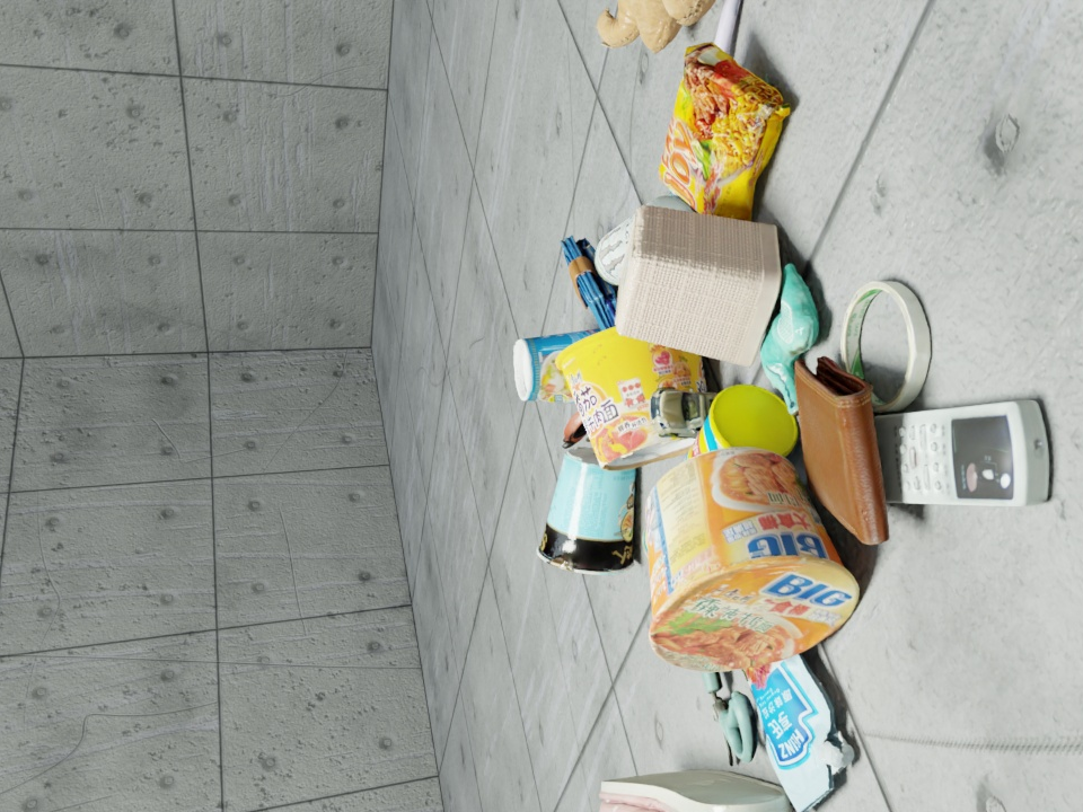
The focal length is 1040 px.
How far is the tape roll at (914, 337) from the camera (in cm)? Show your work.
Edges: (888, 279), (888, 413)
Actual size across the view ≈ 8.7 cm
Size in the image = 413 - 279 = 134 px
Distance from the camera = focal length * actual size / size in the image = 1040 * 8.7 / 134 = 67.5 cm
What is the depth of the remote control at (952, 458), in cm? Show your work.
Edges: (881, 467), (1050, 450)
Actual size across the view ≈ 10.0 cm
Size in the image = sqrt((1050 - 881)^2 + (467 - 450)^2) = 170 px
Distance from the camera = focal length * actual size / size in the image = 1040 * 10.0 / 170 = 61.2 cm
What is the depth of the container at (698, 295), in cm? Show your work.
Edges: (623, 268), (778, 299)
Actual size across the view ≈ 12.2 cm
Size in the image = sqrt((778 - 623)^2 + (299 - 268)^2) = 158 px
Distance from the camera = focal length * actual size / size in the image = 1040 * 12.2 / 158 = 80.3 cm
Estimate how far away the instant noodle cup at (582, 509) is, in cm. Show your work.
Edges: (587, 447), (587, 573)
Actual size across the view ≈ 13.9 cm
Size in the image = 573 - 447 = 126 px
Distance from the camera = focal length * actual size / size in the image = 1040 * 13.9 / 126 = 114.7 cm
